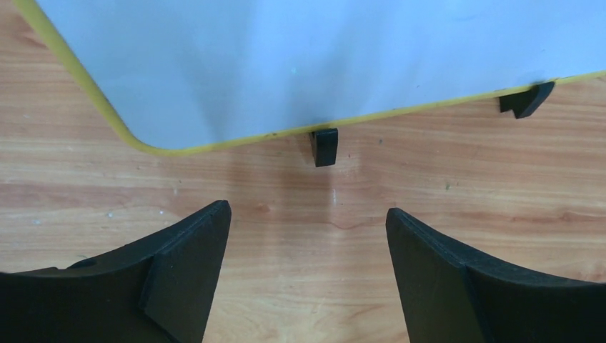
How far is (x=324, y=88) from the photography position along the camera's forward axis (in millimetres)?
159

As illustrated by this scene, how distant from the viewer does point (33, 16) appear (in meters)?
0.10

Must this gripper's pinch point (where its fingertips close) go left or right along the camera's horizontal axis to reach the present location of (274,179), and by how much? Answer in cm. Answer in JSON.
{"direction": "left", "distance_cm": 2.2}

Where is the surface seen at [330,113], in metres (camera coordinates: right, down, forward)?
(0.013, -0.035, 0.176)

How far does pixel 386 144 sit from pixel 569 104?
0.17 metres

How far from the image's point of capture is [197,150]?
174mm

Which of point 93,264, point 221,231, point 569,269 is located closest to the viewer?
point 93,264

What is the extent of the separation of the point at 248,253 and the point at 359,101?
0.12m

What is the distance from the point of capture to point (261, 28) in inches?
4.73

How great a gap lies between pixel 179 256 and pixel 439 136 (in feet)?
0.67

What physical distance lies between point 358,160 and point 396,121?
4.0 centimetres

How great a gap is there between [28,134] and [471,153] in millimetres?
295

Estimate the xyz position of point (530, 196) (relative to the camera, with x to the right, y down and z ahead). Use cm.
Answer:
(18.6, 1.8, 25.5)

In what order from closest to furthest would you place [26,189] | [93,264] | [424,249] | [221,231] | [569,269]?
[93,264] → [424,249] → [221,231] → [26,189] → [569,269]

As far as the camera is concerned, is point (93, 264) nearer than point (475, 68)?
Yes

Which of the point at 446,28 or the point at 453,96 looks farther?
the point at 453,96

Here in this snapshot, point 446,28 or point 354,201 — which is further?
point 354,201

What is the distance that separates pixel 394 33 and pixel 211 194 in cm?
14.1

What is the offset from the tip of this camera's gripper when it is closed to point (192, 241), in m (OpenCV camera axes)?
(-0.038, 0.004, -0.046)

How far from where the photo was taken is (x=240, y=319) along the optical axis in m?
0.21

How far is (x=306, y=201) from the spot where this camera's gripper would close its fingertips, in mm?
65

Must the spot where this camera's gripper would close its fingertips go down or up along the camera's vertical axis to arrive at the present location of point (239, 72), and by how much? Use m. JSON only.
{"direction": "up", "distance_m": 0.064}

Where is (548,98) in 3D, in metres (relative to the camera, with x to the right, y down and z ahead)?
(0.198, -0.063, 0.252)

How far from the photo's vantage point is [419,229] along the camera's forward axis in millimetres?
110

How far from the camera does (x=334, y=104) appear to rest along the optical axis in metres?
0.17

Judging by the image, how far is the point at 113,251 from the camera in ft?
0.28

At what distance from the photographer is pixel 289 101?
0.523 ft
